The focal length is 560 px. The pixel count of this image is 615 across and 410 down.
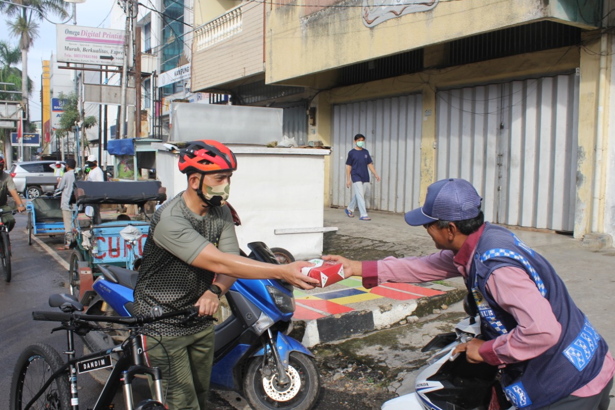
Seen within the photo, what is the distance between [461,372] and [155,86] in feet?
88.5

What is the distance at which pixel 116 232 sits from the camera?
7272mm

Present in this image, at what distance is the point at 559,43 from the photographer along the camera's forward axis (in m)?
8.94

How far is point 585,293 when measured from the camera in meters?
6.00

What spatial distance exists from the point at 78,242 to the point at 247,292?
14.3 ft

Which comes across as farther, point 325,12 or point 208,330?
point 325,12

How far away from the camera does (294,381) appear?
380cm

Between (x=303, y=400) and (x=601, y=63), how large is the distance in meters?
6.73

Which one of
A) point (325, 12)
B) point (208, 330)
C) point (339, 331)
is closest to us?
point (208, 330)

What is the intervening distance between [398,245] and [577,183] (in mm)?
2787

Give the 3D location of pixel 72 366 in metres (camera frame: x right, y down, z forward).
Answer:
(-1.14, 0.78, 2.74)

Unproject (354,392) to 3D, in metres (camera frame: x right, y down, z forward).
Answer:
(0.36, 1.43, 4.25)

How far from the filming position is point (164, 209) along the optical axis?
274cm

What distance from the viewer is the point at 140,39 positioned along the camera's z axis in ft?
67.7

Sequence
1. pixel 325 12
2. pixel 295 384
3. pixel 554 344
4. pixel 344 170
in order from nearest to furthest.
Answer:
pixel 554 344, pixel 295 384, pixel 325 12, pixel 344 170

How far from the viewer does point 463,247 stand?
2.38 meters

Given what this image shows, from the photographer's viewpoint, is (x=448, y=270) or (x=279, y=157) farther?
(x=279, y=157)

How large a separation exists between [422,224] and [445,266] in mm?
459

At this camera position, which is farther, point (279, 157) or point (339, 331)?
point (279, 157)

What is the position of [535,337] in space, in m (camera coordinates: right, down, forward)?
(0.82, 0.48, 2.02)

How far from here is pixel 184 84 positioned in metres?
23.2

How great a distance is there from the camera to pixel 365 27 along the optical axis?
10794mm

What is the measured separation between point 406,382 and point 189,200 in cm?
246
